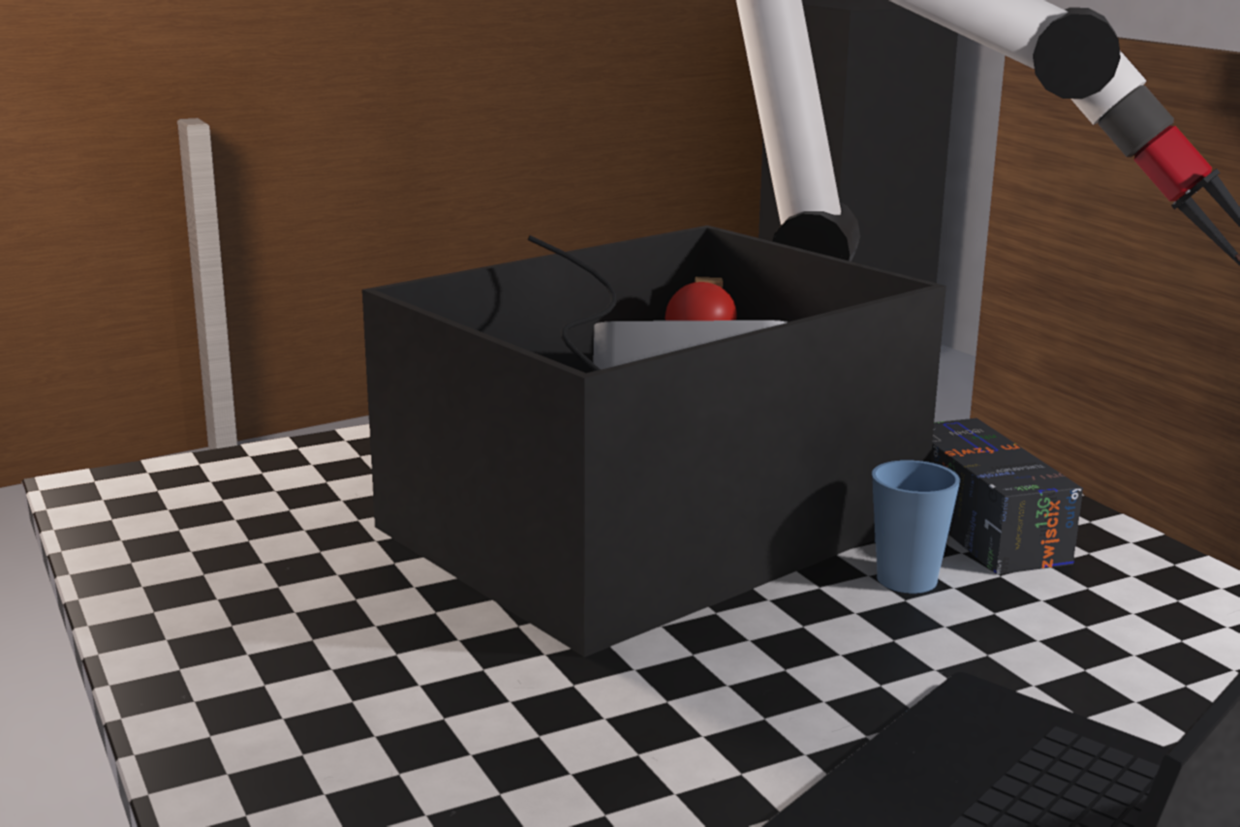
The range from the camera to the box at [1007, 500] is one hundred twenty centimetres.
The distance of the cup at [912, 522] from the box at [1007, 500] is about ten centimetres.
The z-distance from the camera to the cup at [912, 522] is one hundred sixteen centimetres.
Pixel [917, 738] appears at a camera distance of ninety-six centimetres.
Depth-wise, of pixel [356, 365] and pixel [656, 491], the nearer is pixel [656, 491].
